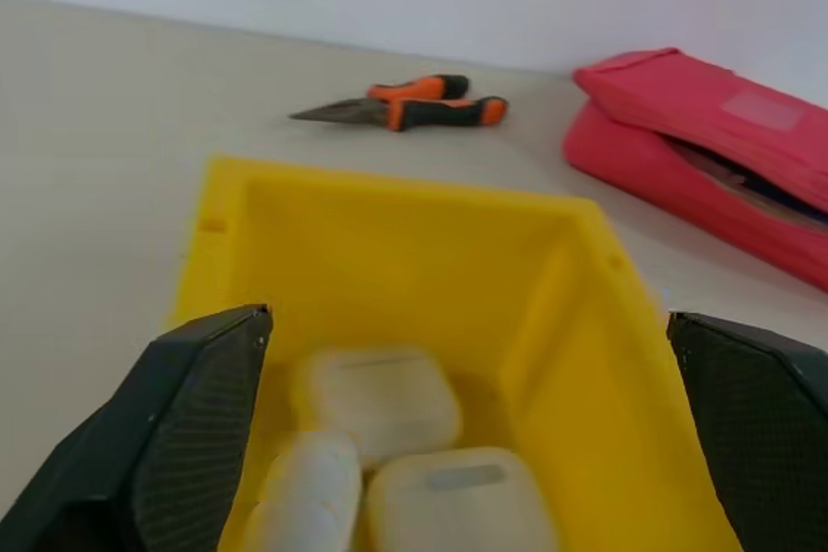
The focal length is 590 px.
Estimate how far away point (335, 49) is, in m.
0.464
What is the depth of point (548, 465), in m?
0.185
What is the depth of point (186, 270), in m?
0.134
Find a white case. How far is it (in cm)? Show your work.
Position in the image: (459, 518)
Edge pixels: (376, 549), (546, 512)
Span in the image = √((546 - 376)² + (549 - 512)²) = 174 px
Physical span ≈ 4.9 cm
Depth = focal length × physical span / span in the image = 590 × 4.9 / 174 = 16.6 cm
